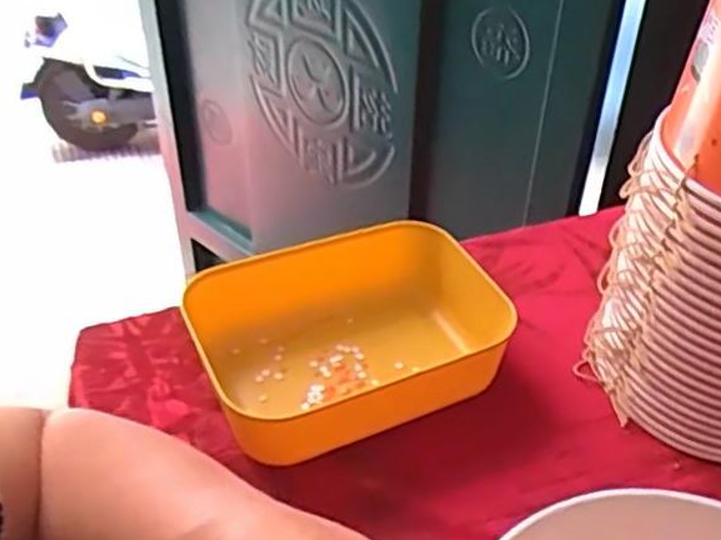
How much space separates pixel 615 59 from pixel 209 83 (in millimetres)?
692

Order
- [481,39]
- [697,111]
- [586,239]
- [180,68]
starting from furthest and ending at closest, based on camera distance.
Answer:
[180,68]
[481,39]
[586,239]
[697,111]

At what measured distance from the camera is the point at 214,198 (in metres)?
1.346

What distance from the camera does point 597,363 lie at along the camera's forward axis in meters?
0.528

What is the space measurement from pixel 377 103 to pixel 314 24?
13.2 cm

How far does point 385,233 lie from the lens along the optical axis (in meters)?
0.562

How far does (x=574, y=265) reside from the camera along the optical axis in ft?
2.074

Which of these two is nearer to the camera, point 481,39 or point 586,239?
point 586,239

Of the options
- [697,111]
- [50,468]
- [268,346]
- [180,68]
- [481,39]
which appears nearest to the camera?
[50,468]

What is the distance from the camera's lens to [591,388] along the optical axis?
52.0 centimetres

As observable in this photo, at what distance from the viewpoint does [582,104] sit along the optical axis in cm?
69.6

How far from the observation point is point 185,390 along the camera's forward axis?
0.518 meters

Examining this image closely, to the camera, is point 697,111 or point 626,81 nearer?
point 697,111

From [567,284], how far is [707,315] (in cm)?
19.4

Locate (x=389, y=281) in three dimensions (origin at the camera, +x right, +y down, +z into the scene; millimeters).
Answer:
(23, 9, 567)

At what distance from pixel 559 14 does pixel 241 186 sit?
28.76 inches

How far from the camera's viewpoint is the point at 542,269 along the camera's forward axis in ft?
2.054

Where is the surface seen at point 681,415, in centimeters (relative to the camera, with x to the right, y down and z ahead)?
(20.2, 9.2, 46.6)

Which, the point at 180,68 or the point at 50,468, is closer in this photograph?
the point at 50,468

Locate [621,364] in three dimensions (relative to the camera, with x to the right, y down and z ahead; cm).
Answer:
(17.2, 6.2, 49.1)

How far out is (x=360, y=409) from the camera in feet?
1.467

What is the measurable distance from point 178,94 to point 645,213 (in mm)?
983

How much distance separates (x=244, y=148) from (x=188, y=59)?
0.148m
